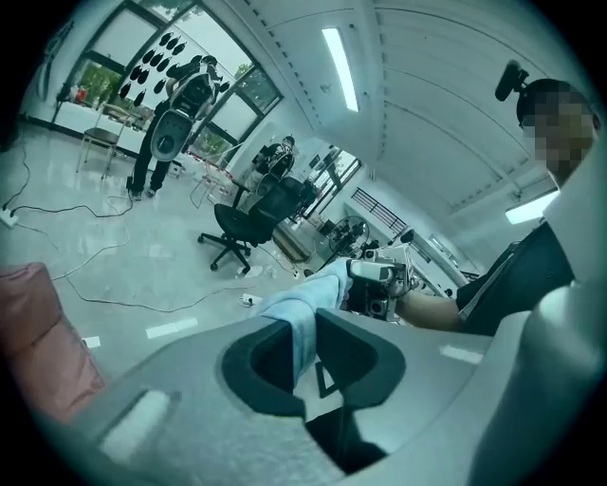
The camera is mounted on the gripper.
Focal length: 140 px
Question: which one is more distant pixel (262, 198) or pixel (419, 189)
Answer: Pixel (419, 189)

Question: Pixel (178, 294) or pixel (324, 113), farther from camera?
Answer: Pixel (324, 113)

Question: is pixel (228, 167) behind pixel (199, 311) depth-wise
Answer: Yep

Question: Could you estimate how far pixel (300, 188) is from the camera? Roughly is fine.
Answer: About 1.6 meters

